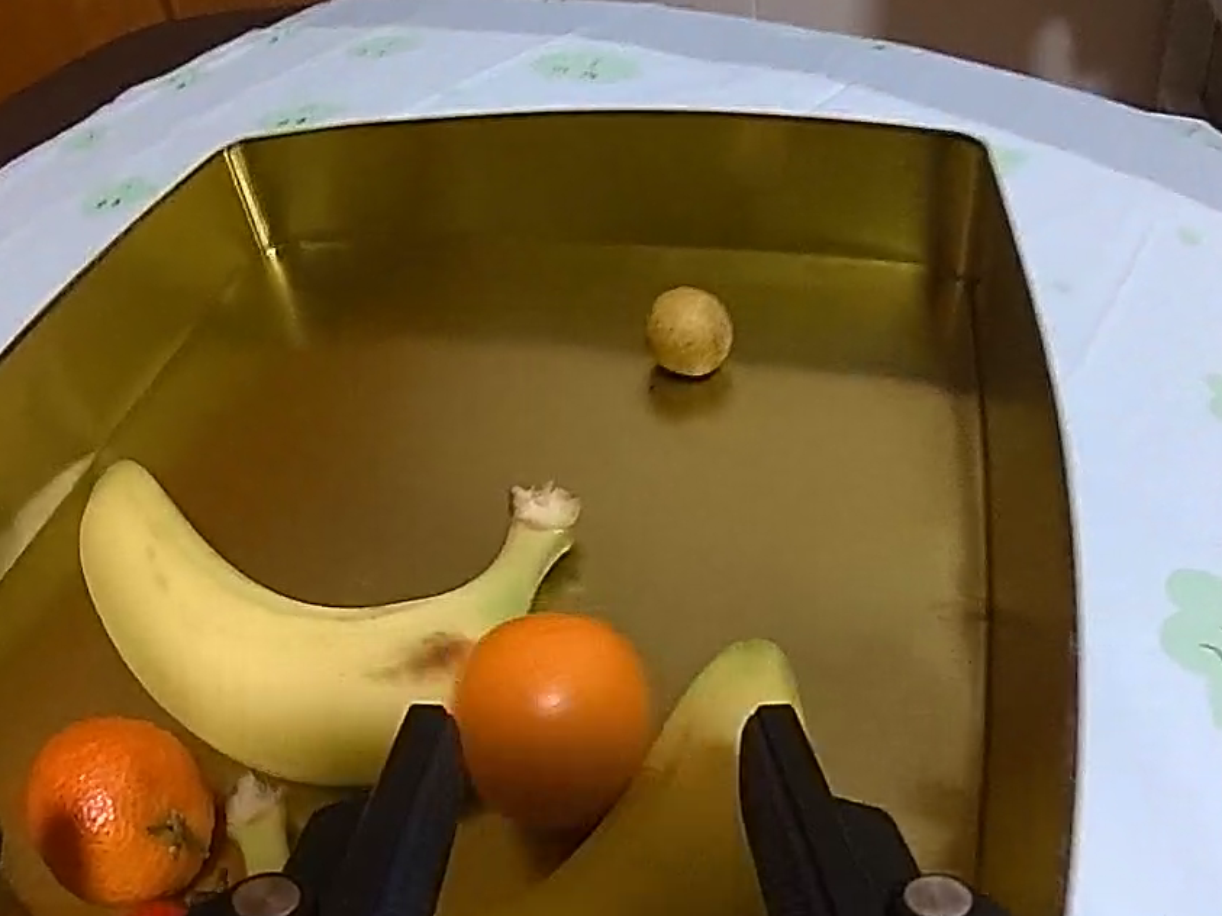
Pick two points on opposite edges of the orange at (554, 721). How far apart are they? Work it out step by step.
Actual span ≈ 3.7 cm
Endpoints: (481, 639), (621, 796)
Span in the image = √((621 − 481)² + (796 − 639)²) = 210 px
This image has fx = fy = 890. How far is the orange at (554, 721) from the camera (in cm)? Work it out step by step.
Distance = focal length × actual span / span in the image = 890 × 3.7 / 210 = 15.7 cm
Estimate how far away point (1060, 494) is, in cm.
14.0
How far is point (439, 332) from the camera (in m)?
0.287
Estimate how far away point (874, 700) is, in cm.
17.8
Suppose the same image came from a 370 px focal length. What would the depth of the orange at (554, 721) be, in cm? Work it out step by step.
Distance = focal length × actual span / span in the image = 370 × 3.7 / 210 = 6.5 cm
